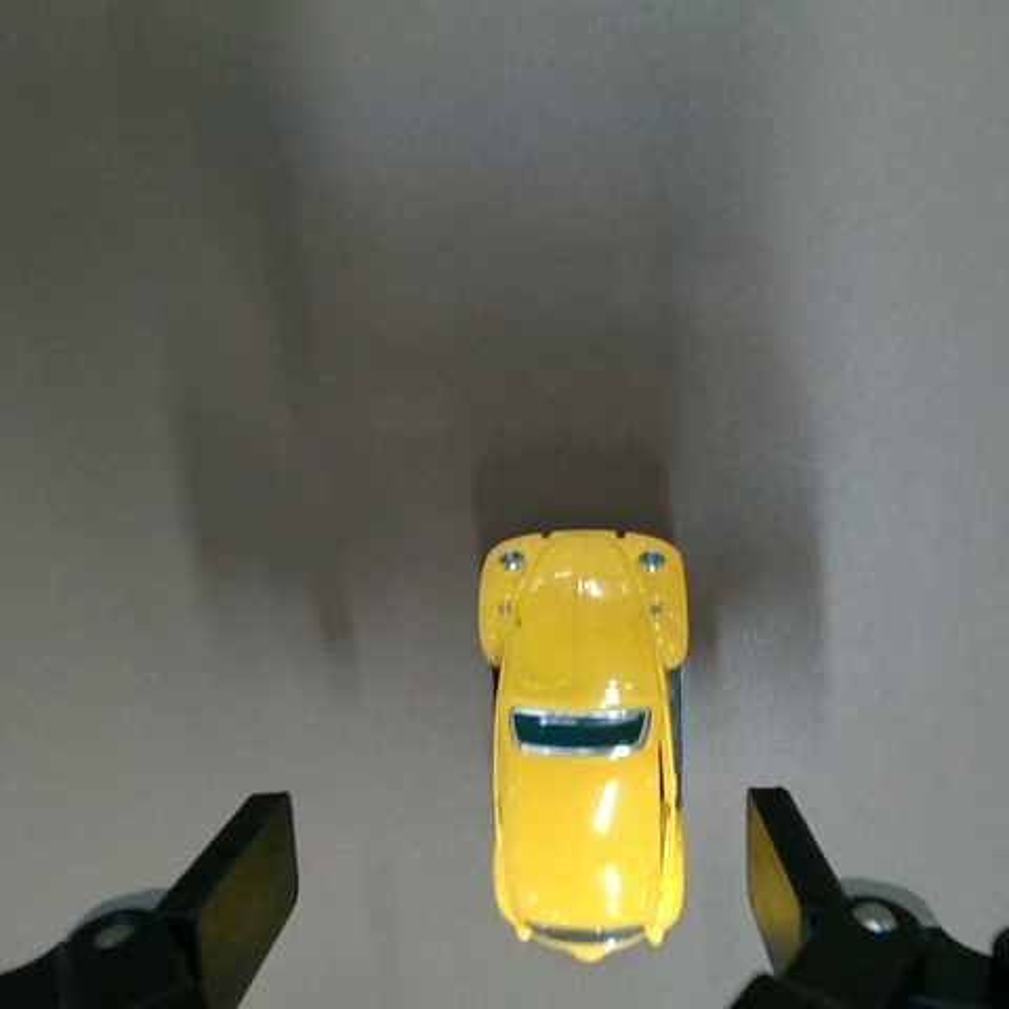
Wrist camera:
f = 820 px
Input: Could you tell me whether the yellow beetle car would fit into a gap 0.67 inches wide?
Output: nope
